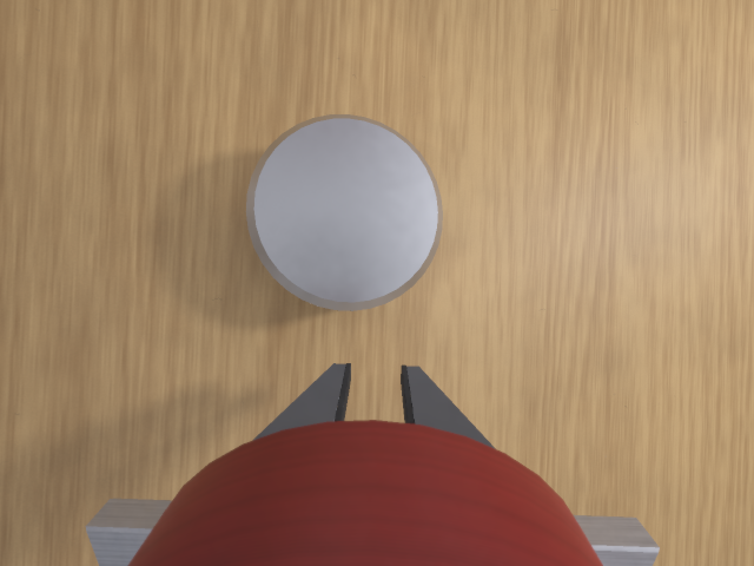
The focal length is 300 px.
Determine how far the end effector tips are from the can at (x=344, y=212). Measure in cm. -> 6.6 cm
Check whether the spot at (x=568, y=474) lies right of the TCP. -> yes
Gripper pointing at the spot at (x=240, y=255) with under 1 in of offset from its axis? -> no
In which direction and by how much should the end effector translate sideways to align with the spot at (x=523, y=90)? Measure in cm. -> 8.7 cm to the right
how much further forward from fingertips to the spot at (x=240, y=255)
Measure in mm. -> 42 mm
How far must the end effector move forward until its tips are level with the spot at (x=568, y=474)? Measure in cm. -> 3.8 cm
